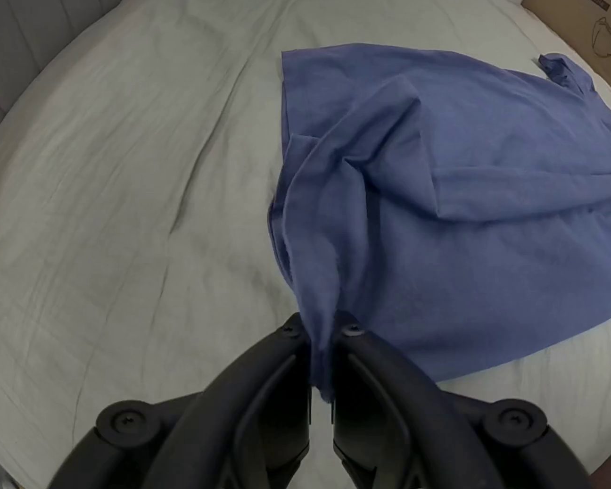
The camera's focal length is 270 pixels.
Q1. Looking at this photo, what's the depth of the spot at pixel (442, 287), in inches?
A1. 6.1

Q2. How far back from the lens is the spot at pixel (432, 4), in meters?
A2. 0.336

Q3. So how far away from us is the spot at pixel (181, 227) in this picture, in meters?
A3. 0.168

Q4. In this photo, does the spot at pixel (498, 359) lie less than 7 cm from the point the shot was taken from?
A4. nope

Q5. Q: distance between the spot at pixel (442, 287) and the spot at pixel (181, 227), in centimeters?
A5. 17.3

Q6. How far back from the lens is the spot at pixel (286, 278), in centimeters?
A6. 15.4

